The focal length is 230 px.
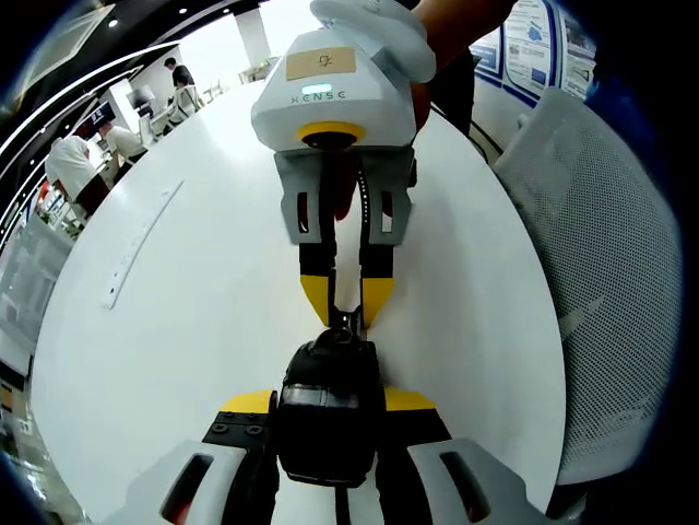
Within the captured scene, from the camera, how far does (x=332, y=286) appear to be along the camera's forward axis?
170mm

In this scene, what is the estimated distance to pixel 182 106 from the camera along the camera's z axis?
2079 millimetres

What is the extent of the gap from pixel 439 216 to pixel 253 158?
1.063 feet

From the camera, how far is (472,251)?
20.2cm

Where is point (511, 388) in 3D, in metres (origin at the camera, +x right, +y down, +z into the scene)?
(0.141, 0.090, 0.131)

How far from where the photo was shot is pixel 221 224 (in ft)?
0.884

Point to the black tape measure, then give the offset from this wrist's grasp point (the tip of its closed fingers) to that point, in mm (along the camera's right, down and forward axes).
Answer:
(328, 421), offset (-7, -3, -38)

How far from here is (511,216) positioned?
0.722 feet

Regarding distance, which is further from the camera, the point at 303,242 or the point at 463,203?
the point at 463,203

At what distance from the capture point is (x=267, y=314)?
0.195 metres

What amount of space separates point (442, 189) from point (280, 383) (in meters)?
0.273

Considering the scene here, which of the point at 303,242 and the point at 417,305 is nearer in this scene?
the point at 303,242

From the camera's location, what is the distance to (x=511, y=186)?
262mm

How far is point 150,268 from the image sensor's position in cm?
25.2

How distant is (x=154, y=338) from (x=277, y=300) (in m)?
0.157

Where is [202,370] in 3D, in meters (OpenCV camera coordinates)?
(-0.120, 0.084, 0.172)

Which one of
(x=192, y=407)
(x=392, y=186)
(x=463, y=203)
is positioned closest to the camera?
(x=392, y=186)
